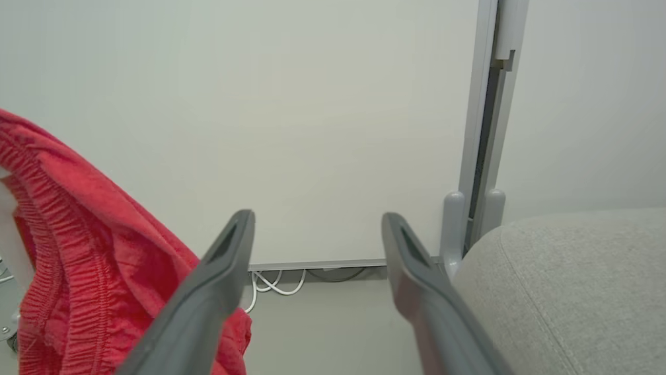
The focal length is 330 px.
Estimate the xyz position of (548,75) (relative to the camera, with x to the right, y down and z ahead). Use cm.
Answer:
(37.0, -19.2, 56.7)

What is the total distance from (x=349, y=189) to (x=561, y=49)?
434mm

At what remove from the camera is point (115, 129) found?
0.614 meters

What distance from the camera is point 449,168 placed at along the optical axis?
0.644 m

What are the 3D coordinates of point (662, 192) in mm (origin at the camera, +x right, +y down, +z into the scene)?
(674, 10, 653)

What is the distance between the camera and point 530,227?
0.370 m

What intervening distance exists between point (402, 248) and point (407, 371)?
59.1 cm

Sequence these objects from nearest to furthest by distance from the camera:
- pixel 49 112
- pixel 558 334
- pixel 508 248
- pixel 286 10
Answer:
pixel 558 334, pixel 508 248, pixel 286 10, pixel 49 112

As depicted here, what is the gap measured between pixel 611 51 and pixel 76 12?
2.954ft

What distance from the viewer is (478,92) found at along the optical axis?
585 mm

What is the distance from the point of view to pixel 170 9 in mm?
529

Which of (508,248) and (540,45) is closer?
(508,248)

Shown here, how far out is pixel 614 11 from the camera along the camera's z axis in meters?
0.518

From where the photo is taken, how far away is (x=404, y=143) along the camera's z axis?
24.51 inches

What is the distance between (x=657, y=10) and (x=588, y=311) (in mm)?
563

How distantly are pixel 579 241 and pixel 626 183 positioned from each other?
1.574 ft

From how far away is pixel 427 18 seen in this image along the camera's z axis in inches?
20.98

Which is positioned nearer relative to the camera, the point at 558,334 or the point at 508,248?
the point at 558,334

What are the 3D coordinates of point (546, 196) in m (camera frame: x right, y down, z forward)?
(0.438, 0.018, 0.669)

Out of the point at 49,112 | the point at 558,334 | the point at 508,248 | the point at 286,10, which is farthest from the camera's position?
the point at 49,112

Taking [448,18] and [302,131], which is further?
[302,131]

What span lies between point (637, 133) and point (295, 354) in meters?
0.774

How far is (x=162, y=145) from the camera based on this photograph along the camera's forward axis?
24.71 inches
